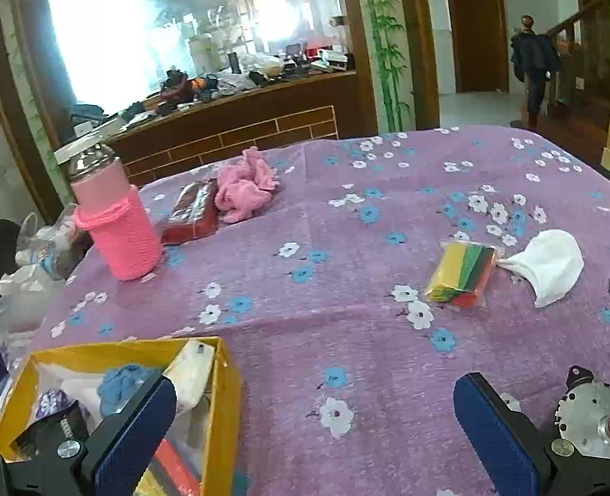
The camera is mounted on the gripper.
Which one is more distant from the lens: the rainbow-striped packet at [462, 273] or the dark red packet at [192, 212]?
the dark red packet

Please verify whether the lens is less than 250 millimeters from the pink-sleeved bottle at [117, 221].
nope

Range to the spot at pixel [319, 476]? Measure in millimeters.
176 millimeters

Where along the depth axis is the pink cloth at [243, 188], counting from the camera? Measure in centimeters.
47.4 centimeters

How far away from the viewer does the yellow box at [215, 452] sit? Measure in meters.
0.168 meters

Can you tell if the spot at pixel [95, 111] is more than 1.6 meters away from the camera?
nope

